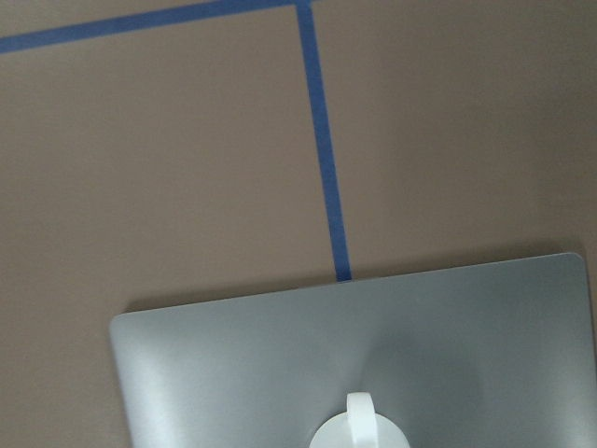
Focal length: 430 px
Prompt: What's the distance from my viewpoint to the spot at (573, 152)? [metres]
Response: 0.273 metres

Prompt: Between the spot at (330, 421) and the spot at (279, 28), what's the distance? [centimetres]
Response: 25.4 centimetres

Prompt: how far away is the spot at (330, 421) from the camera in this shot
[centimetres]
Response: 28.1 centimetres

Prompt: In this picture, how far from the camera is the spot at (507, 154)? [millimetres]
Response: 275 millimetres

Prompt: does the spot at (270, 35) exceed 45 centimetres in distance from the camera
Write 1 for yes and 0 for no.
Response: 0

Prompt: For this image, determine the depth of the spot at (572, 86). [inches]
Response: 10.6 inches

